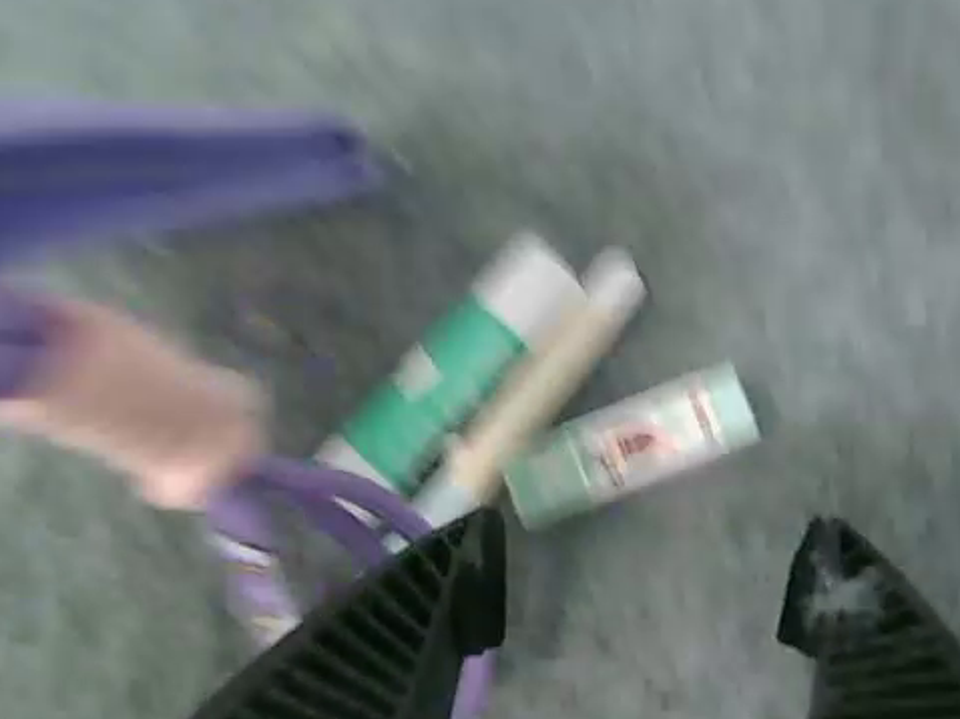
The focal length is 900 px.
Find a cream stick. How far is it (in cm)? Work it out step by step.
Position in the image: (543, 374)
Endpoints: (512, 376), (559, 411)
Size in pixels = sqrt((559 - 512)^2 + (411 - 376)^2) = 59 px
Physical size: about 1.5 cm
Depth = focal length * physical size / size in pixels = 900 * 1.5 / 59 = 22.9 cm
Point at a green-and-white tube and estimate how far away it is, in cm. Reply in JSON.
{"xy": [444, 378], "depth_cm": 21.9}
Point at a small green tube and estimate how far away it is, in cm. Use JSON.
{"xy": [633, 446], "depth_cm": 20.6}
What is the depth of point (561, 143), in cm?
25.7
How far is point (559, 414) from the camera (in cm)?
23.0
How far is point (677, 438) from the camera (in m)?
0.205
